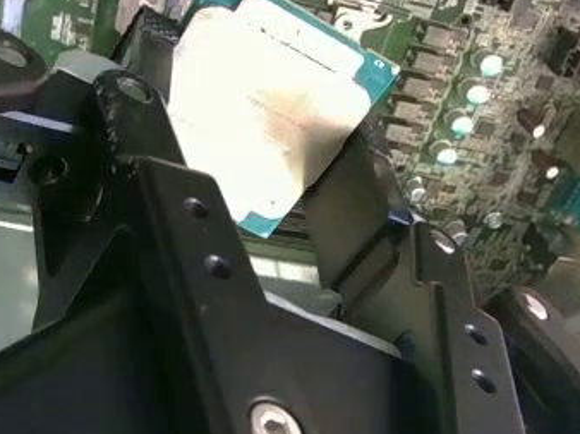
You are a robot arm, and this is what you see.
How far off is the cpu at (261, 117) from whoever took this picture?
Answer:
14.7 centimeters.
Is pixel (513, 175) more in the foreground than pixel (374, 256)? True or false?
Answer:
False.
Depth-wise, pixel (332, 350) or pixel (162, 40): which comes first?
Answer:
Pixel (332, 350).
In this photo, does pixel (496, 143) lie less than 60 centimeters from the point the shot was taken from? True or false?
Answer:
True.
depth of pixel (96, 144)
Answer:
10.3 centimeters.
